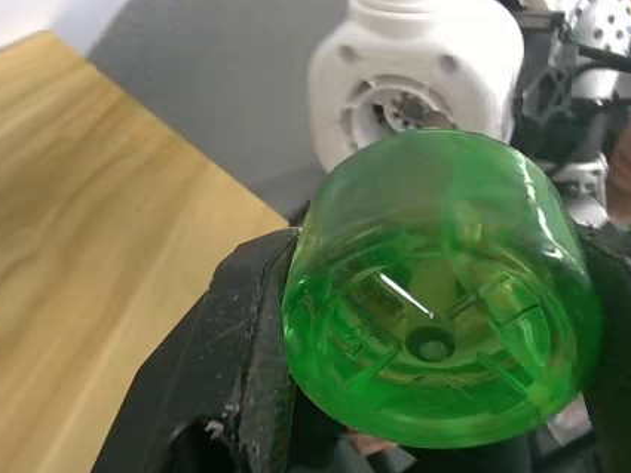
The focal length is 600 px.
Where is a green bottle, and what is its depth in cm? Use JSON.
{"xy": [443, 319], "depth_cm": 7.8}
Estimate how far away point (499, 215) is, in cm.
7.6
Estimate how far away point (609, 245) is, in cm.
8.2
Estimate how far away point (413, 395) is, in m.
0.084
